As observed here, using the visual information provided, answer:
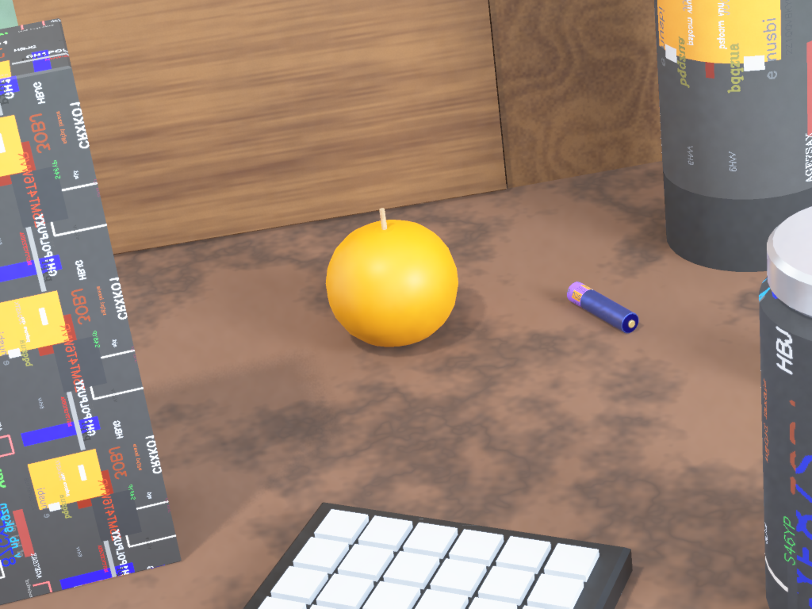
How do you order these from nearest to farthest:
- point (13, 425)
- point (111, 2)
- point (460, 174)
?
point (13, 425) → point (111, 2) → point (460, 174)

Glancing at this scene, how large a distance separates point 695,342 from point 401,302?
0.138 meters

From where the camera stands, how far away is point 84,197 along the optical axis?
612 millimetres

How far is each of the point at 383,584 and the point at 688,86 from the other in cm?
31.3

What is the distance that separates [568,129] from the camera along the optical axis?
96.0 cm

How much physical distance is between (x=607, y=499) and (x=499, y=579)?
84 mm

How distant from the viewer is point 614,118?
3.154 ft

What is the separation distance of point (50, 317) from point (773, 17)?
0.365 m

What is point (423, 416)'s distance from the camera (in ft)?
2.512

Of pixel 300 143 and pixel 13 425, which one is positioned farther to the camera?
pixel 300 143

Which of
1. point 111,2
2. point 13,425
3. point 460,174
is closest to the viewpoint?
point 13,425

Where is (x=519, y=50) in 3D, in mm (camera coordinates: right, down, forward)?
(62, -139, 933)

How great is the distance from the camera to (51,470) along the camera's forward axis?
65.7cm

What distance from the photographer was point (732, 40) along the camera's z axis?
79.3cm

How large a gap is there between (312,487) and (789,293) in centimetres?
26.0

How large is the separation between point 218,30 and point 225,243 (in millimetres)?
122

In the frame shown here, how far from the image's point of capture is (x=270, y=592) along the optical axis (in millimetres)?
642

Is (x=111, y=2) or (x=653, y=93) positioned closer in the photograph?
(x=111, y=2)

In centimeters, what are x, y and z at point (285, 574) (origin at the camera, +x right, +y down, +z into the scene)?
(-4.6, 10.2, 64.6)

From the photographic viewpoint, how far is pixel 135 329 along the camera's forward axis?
34.34 inches

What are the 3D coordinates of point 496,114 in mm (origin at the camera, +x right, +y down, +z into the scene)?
(50, -105, 942)

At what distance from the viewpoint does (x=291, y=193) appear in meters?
0.946
